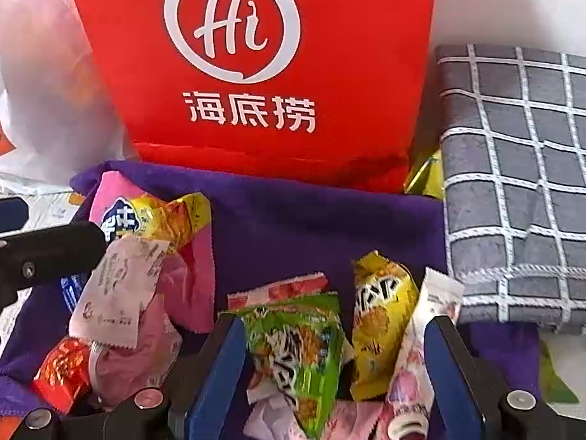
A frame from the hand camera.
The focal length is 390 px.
1. Which vertical direction in the frame gets the purple cloth located at (275, 230) over to the green snack packet located at (293, 339)?
Down.
2. In terms of the image's left and right, which way does the purple cloth located at (275, 230) go to reach the yellow packet located at (385, 288)?
Right.
3. Where the yellow packet located at (385, 288) currently is, that's where the green snack packet located at (293, 339) should go; what's the move in the camera's left/right, up/down and forward/back directions? A rough figure will do.
2 inches right / 1 inch up / 1 inch forward.
4. is the yellow packet located at (385, 288) narrow enough for a gripper opening of 0.7 inches? Return a boolean.
False
5. To get the purple cloth located at (275, 230) over to the green snack packet located at (293, 339), would it have to move closer to the camera or farther from the camera?
Closer.
